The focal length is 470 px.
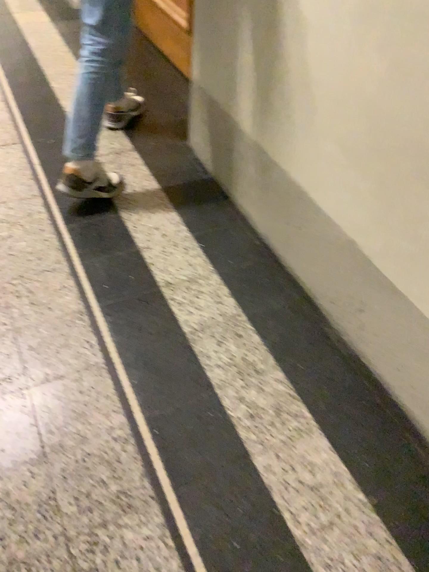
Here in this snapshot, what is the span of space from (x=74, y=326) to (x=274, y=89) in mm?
943

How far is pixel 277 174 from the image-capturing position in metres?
1.59

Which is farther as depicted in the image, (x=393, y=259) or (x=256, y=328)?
(x=256, y=328)

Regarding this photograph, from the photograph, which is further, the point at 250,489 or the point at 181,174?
the point at 181,174

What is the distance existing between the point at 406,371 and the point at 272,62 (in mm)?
978

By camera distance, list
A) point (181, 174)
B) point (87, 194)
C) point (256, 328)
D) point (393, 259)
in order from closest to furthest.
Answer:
point (393, 259) → point (256, 328) → point (87, 194) → point (181, 174)

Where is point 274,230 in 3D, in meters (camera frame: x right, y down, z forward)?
(0.22, -0.18, 1.69)

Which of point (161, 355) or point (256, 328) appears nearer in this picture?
point (161, 355)

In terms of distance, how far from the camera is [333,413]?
4.10 feet

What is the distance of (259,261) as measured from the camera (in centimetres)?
164

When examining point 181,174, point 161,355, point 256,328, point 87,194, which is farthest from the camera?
point 181,174

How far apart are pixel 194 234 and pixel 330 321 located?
1.87ft

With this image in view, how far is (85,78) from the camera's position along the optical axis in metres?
1.52

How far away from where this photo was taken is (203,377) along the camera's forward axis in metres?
1.29

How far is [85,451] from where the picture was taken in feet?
3.69

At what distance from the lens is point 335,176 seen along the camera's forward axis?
4.27 feet

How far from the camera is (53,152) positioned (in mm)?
2025

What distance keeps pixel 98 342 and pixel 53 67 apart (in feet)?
6.19

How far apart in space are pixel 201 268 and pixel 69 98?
4.41 ft

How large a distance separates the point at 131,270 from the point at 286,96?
723 mm

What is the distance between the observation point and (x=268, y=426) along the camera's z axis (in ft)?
3.96

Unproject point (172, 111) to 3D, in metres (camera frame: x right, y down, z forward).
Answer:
(-0.21, -0.83, 2.35)

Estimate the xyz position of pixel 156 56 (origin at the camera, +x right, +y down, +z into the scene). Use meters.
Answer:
(-0.32, -1.26, 2.68)
